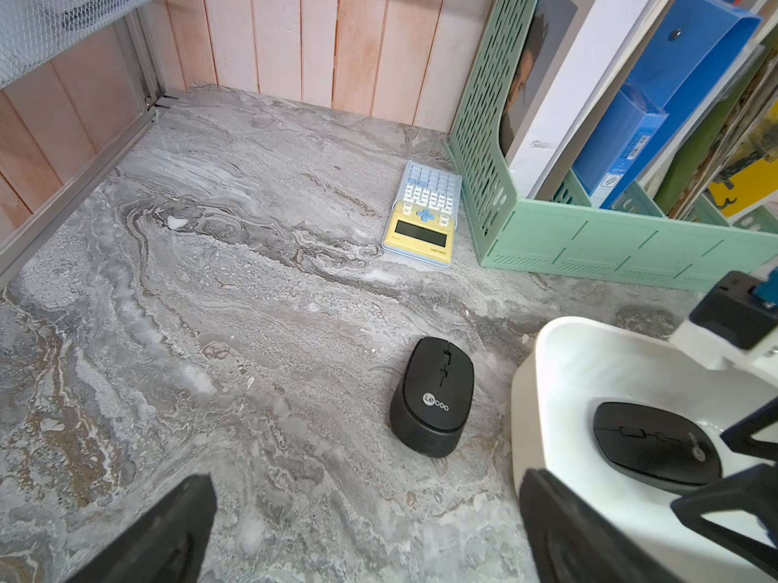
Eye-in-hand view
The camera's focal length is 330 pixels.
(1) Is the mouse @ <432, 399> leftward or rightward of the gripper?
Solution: Confirmed: right.
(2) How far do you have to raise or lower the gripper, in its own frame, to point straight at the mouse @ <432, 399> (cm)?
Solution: Go 8.5 centimeters down.
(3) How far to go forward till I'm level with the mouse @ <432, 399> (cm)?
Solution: About 12.4 centimeters along the axis.
